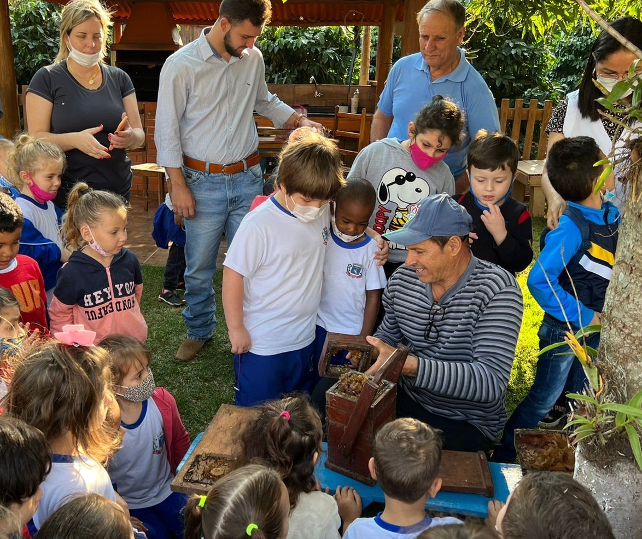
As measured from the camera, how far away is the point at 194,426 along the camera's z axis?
3612 millimetres

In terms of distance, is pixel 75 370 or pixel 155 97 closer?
pixel 75 370

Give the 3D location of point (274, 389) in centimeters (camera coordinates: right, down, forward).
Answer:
(-24, 63, 330)

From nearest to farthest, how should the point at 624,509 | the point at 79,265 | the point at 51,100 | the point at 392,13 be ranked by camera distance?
the point at 624,509 < the point at 79,265 < the point at 51,100 < the point at 392,13

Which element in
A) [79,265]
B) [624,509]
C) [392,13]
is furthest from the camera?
[392,13]

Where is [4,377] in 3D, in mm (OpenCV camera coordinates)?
(-1226, 417, 2406)

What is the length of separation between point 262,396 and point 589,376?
5.95 ft

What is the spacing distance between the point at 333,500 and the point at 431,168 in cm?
199

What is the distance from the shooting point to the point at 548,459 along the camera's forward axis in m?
2.43

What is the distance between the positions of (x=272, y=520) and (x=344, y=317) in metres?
1.75

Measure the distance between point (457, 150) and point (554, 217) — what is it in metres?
0.78

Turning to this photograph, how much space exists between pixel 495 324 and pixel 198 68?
2.45 meters

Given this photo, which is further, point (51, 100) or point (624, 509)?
point (51, 100)

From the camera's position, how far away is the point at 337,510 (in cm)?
226

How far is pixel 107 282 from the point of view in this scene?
324 cm

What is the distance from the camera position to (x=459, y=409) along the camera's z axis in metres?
2.77

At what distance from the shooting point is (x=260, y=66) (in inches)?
169

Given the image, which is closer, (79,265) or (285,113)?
(79,265)

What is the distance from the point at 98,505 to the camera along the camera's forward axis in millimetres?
1678

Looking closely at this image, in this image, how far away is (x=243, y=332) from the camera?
3144 millimetres

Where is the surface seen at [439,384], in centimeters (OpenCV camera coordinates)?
(50, 48, 263)

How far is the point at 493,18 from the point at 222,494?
556cm

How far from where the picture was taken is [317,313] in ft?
11.5
